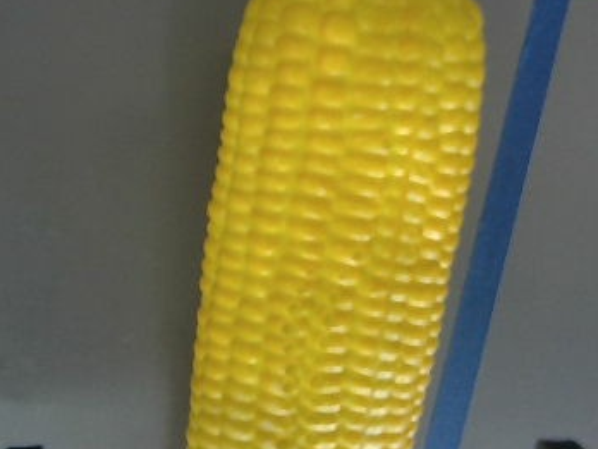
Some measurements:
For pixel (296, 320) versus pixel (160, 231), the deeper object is pixel (160, 231).
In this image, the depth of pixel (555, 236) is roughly 9 inches.
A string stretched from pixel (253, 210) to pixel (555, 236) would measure 4 inches.
